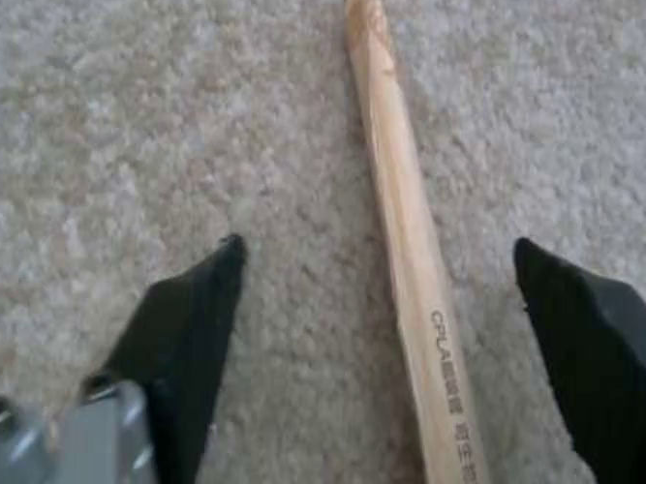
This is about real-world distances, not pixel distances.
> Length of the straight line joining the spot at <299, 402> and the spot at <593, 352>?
6.6 cm.
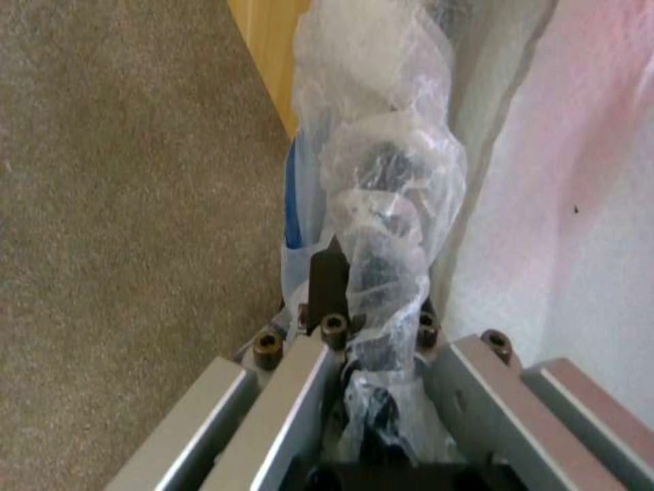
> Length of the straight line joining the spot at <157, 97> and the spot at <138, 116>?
2.5 cm.
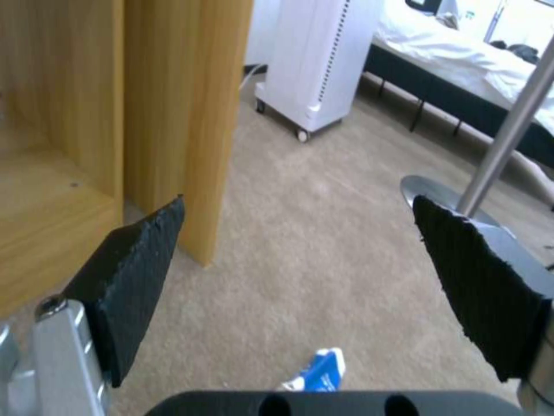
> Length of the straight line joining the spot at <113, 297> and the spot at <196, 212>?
51.7 cm.
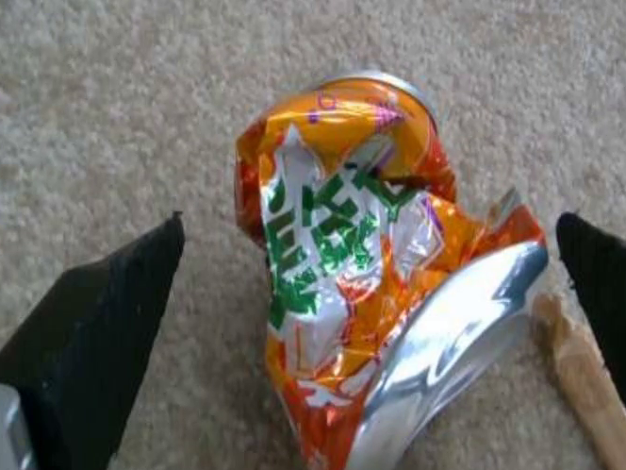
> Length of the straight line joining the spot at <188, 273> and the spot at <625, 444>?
14.2 cm.
